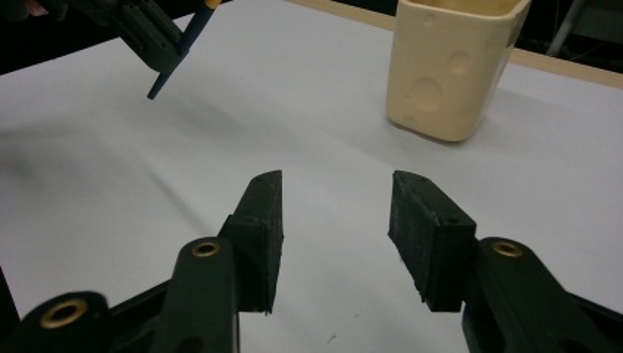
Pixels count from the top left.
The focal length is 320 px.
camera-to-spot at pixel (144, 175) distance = 28 cm
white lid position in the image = not visible
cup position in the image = (447, 69)
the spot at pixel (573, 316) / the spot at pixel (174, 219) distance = 24 cm
